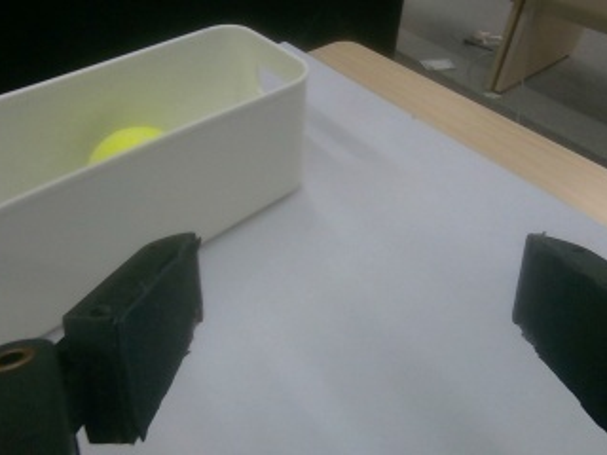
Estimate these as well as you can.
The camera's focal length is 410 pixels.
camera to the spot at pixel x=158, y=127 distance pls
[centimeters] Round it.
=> 30 cm
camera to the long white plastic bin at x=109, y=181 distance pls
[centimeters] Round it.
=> 20 cm
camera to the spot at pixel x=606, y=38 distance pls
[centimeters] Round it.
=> 189 cm
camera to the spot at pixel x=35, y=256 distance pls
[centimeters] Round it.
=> 20 cm
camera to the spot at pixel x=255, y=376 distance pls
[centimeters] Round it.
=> 22 cm
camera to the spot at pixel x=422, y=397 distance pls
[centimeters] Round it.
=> 21 cm
